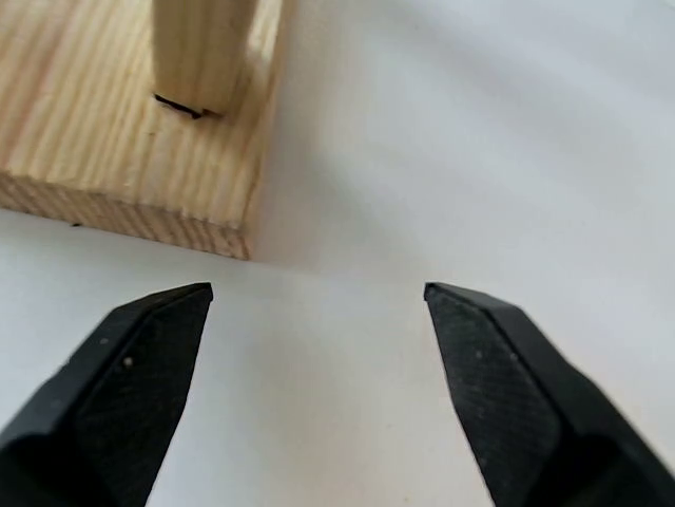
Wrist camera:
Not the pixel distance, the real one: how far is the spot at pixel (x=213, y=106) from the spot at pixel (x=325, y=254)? 6.3 centimetres
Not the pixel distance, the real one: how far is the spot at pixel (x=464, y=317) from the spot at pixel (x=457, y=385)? 1.9 centimetres
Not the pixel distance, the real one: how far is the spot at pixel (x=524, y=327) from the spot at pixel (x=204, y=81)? 10.9 centimetres
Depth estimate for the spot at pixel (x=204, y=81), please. 9.8 centimetres
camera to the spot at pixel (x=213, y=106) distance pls 10.7 centimetres
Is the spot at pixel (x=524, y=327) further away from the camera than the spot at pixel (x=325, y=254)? No
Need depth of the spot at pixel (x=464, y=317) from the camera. 7.5 centimetres
